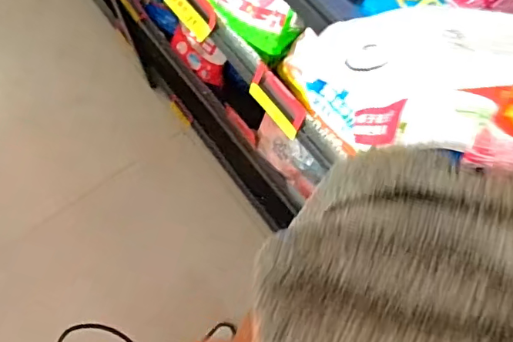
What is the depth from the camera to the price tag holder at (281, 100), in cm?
70.8
